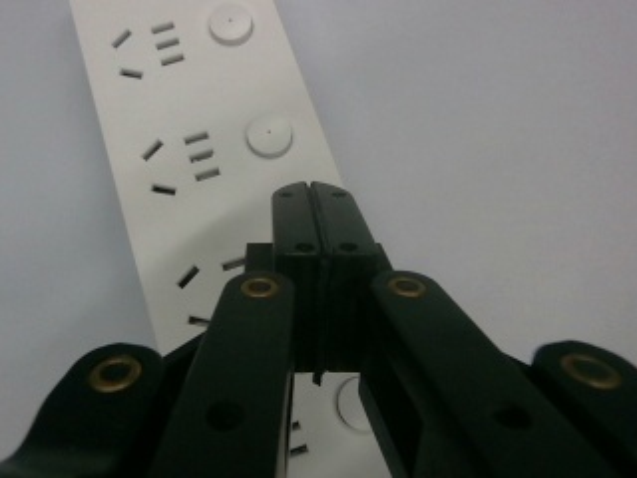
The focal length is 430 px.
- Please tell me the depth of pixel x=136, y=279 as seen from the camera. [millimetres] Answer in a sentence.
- Its depth is about 154 mm.
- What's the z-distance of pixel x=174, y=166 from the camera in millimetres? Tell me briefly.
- 135 mm from the camera.
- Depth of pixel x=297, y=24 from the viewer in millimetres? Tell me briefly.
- Maybe 185 mm.
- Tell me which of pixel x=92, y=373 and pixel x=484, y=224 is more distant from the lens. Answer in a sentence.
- Pixel x=484, y=224 sits farther back.
